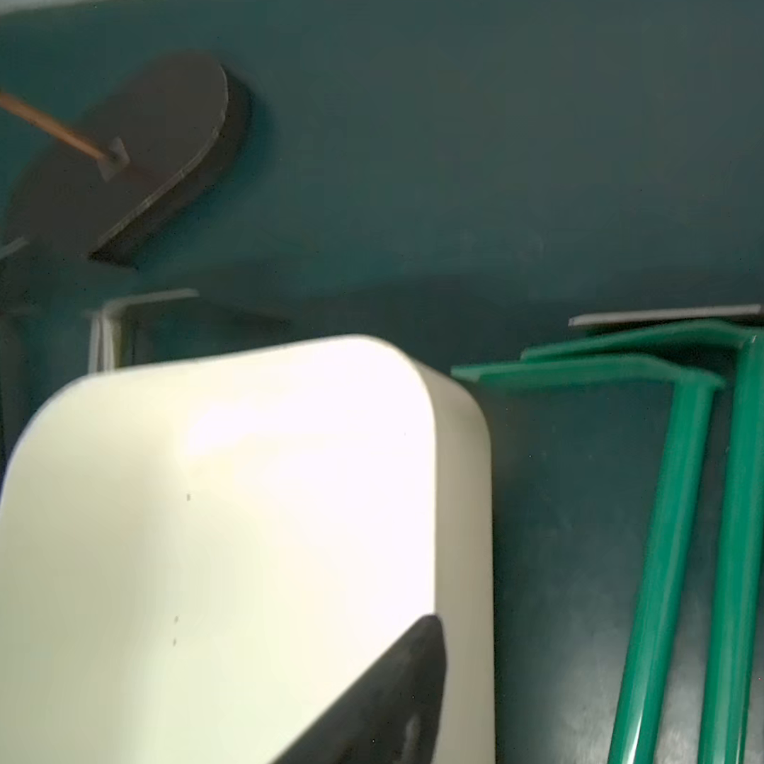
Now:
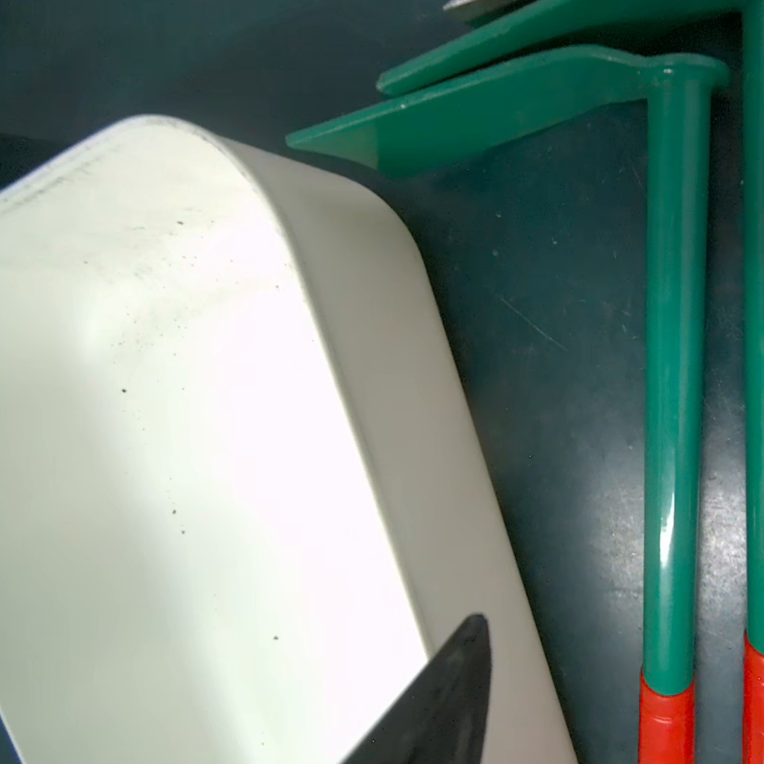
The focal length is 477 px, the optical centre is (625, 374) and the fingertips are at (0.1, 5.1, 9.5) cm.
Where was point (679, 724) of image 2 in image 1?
out of view
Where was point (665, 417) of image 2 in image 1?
[651, 605]
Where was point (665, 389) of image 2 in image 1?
[654, 583]
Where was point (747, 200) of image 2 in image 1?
[729, 461]
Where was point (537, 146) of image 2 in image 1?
[592, 391]
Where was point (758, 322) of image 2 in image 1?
[728, 547]
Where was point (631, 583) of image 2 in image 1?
out of view
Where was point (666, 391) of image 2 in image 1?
[655, 585]
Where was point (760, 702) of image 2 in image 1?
out of view
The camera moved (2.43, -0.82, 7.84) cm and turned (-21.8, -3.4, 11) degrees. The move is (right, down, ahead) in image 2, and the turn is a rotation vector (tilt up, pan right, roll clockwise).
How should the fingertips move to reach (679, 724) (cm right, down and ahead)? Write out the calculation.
In image 1: out of view, so can't triangulate
Depth ≈ 20.9 cm
Right of the camera ≈ 2.4 cm
Down from the camera ≈ 14.3 cm
From the fingertips = (right, down, depth) − fingertips = (2.4, 14.3, 20.9) − (0.1, 5.1, 9.5) = (2.3, 9.2, 11.4) cm
Between the fingers? no
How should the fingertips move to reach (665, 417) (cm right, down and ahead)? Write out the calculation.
In image 1: (651, 605)
Lens distortion: small, but non-square pixels can throw off triangulation
Depth ≈ 18.3 cm
Right of the camera ≈ 1.6 cm
Down from the camera ≈ 1.5 cm
From the fingertips = (right, down, depth) − fingertips = (1.6, 1.5, 18.3) − (0.1, 5.1, 9.5) = (1.5, -3.6, 8.8) cm
Between the fingers? no
